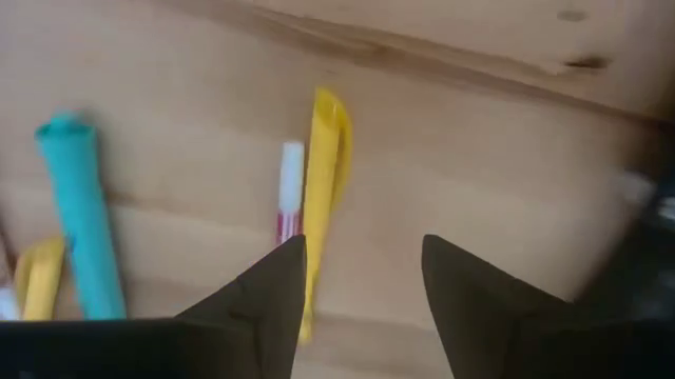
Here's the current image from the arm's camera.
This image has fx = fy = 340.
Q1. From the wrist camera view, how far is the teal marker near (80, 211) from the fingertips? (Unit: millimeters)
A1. 119 millimeters

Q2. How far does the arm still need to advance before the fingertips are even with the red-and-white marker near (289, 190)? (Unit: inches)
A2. 1.7 inches

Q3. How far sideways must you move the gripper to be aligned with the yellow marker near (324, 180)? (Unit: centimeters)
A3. left 1.5 centimeters

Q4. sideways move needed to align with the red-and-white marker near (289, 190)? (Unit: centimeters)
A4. left 3.0 centimeters

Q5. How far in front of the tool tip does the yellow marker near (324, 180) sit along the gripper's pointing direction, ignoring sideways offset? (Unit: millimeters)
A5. 37 millimeters

